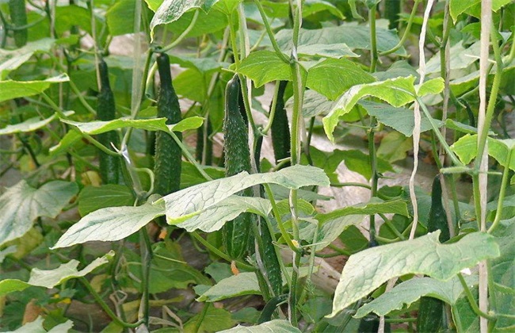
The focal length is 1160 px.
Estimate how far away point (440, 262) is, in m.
1.276
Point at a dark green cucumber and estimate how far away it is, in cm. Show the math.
Position in the image: (234, 167)
Opposite edges: (233, 77), (238, 258)
Size in pixels = √((238 − 233)² + (258 − 77)²) = 181 px
Physical size ≈ 25.7 cm
Depth = focal length × physical size / size in pixels = 1160 × 25.7 / 181 = 164.7 cm
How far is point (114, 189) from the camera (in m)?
2.154
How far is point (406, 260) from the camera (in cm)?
128.9
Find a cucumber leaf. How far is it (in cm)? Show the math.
Position in the image: (410, 262)
Opposite edges: (338, 283), (495, 242)
Size in pixels = √((495 − 338)² + (283 − 242)²) = 162 px
Physical size ≈ 18.1 cm
Depth = focal length × physical size / size in pixels = 1160 × 18.1 / 162 = 129.6 cm
